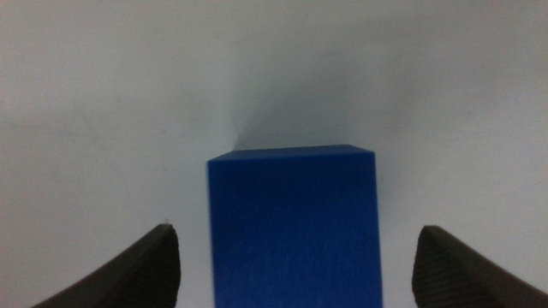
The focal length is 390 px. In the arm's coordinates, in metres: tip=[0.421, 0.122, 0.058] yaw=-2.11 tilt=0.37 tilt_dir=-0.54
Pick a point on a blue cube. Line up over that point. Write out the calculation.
Blue cube: at (294, 195)
Where the gripper would land: (292, 260)
Offset right in the image ≈ 0.001 m
Offset up in the image ≈ 0.020 m
Image right, in the arm's axes = (cos(yaw), sin(yaw)) = (cos(-2.11), sin(-2.11)) = (-0.513, -0.858)
Image up, in the arm's axes = (-sin(yaw), cos(yaw)) = (0.858, -0.513)
Move = offset right × image right + offset up × image up = 0.001 × (-0.513, -0.858) + 0.020 × (0.858, -0.513) = (0.017, -0.011) m
Target = tip + move = (0.421, 0.122) + (0.017, -0.011) = (0.438, 0.111) m
Distance to move = √(0.017² + (-0.011)²) = 0.02025 m
Lined up before the move (within 0.02 m)? 0.02025 ≥ 0.02, so no
